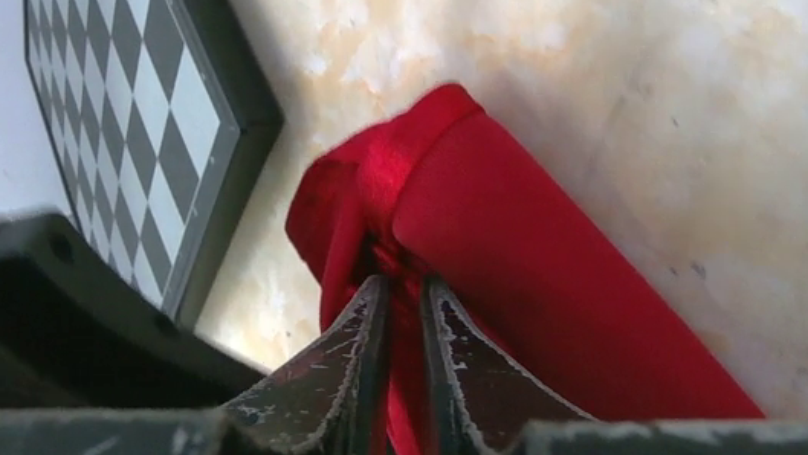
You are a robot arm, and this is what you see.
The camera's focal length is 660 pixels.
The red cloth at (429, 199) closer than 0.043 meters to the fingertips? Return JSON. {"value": true}
